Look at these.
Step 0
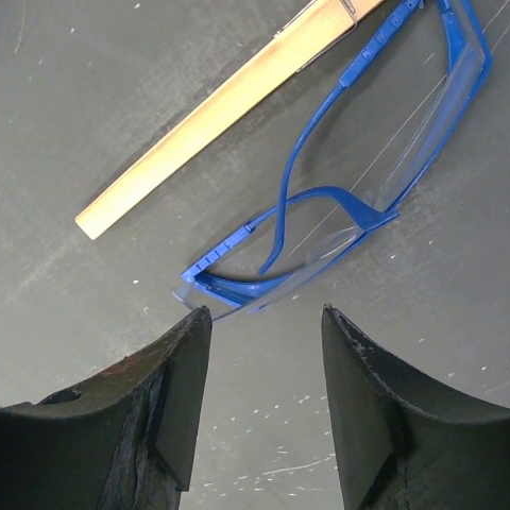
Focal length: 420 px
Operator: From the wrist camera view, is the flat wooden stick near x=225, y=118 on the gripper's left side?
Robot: Yes.
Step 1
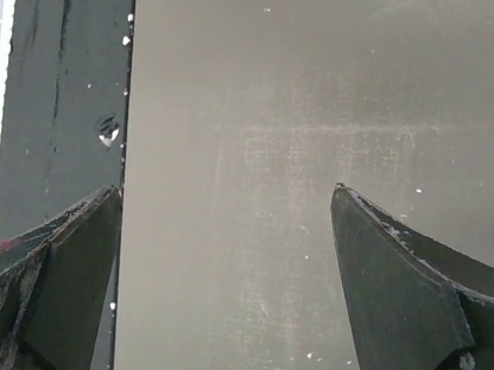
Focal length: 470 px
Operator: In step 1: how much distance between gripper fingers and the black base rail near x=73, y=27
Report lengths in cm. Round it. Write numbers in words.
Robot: Twenty-six centimetres.
